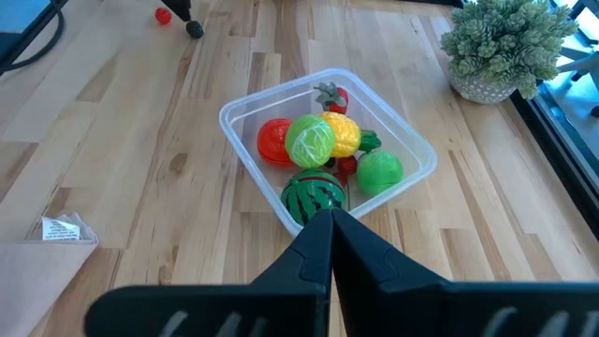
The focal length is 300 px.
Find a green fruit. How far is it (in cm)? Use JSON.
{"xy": [379, 173], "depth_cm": 32.2}
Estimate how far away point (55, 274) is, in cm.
25.1
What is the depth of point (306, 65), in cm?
50.4
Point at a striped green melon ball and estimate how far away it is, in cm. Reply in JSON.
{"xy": [311, 135], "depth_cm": 28.4}
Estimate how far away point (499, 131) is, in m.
0.46
